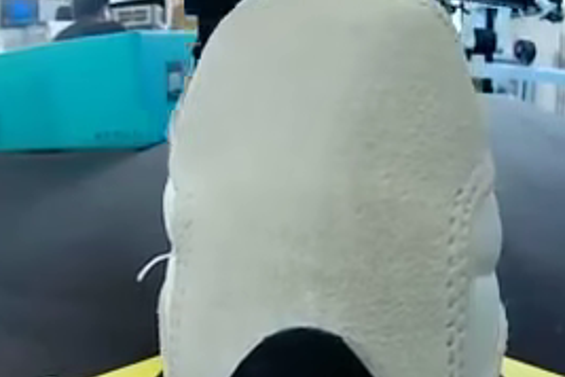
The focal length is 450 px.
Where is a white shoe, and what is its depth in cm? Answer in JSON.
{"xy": [329, 200], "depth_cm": 7.2}
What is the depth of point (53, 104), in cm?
48.0
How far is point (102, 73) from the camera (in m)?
0.465
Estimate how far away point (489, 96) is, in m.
1.015
